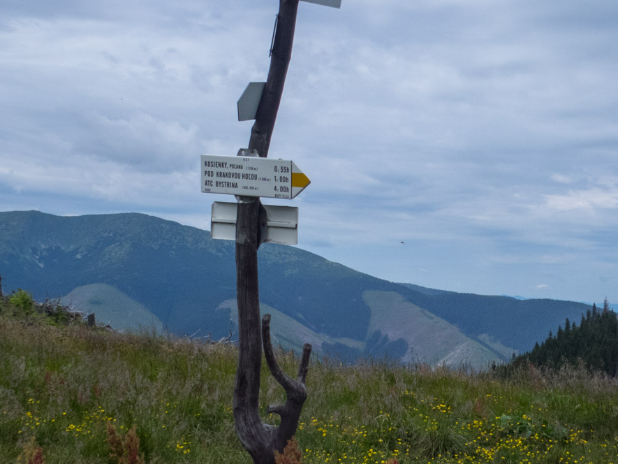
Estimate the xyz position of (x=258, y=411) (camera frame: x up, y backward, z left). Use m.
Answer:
(-1.08, -4.26, 0.28)

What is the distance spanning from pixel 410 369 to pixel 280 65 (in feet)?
25.4

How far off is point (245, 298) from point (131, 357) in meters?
6.85

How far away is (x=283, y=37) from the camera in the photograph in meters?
4.16

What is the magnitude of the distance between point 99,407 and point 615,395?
21.1 feet

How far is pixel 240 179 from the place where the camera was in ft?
12.6

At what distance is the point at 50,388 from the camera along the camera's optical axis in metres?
8.06

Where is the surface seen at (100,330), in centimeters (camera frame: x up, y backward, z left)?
(-178, -1320, 362)

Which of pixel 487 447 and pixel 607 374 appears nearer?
pixel 487 447

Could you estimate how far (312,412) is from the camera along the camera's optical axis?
8.45 meters

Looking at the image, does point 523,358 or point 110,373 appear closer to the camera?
point 110,373

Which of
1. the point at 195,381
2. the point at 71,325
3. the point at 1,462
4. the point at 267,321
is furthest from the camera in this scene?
the point at 71,325

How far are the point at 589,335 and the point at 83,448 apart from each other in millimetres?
71819

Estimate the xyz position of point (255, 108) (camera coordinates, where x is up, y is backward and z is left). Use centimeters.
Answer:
(70, -415, 28)

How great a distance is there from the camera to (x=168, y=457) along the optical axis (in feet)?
22.0

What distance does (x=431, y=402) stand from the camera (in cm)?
906

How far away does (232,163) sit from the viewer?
3.86 m

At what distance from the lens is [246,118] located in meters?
4.18

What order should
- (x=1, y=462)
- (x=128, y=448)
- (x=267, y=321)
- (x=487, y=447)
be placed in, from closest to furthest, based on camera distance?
(x=128, y=448) → (x=267, y=321) → (x=1, y=462) → (x=487, y=447)

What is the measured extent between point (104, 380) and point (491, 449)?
14.8ft

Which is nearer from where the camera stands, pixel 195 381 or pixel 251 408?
pixel 251 408

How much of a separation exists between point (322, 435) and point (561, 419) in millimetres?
3109

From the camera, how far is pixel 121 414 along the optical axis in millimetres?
7636
